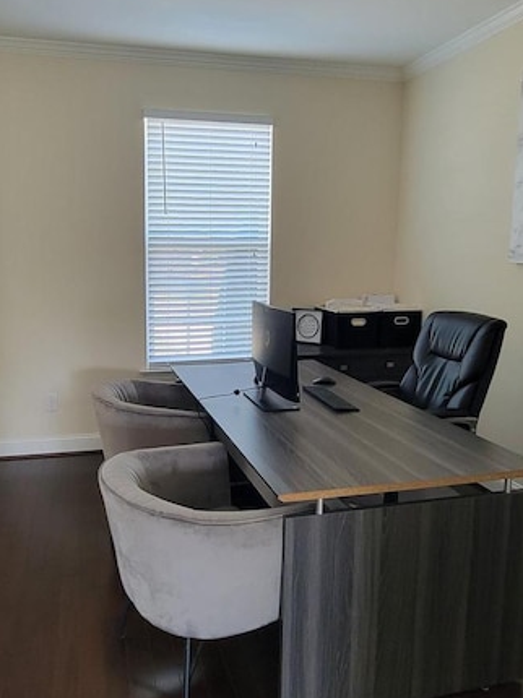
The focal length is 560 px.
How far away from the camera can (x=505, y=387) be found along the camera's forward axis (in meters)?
3.48

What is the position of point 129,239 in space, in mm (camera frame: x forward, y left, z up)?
(3893, 956, 784)

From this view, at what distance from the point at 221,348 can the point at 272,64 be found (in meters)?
2.09

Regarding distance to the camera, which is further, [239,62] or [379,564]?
[239,62]

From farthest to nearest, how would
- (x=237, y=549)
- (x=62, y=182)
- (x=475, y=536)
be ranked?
(x=62, y=182), (x=475, y=536), (x=237, y=549)

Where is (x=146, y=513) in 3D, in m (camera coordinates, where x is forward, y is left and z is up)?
(1.54, 0.32, -0.45)

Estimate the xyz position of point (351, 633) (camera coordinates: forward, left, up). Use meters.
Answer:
(1.75, -0.25, -0.84)

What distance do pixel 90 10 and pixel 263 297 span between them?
2209 mm

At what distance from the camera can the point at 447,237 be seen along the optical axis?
392cm

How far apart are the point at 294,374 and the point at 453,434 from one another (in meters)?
0.63

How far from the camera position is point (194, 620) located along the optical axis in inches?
63.8

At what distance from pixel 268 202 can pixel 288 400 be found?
2157mm

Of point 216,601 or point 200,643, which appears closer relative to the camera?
point 216,601

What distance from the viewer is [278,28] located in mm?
3424

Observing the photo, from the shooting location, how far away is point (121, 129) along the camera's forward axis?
375cm

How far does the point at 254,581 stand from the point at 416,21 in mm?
3295

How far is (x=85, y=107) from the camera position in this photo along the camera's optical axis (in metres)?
3.66

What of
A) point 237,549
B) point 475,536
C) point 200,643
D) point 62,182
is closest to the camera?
point 237,549

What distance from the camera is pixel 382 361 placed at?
393 cm

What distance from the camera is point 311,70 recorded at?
4.11 meters

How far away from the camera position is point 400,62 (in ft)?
13.7

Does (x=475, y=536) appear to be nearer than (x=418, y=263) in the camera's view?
Yes

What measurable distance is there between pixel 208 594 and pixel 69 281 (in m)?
2.78
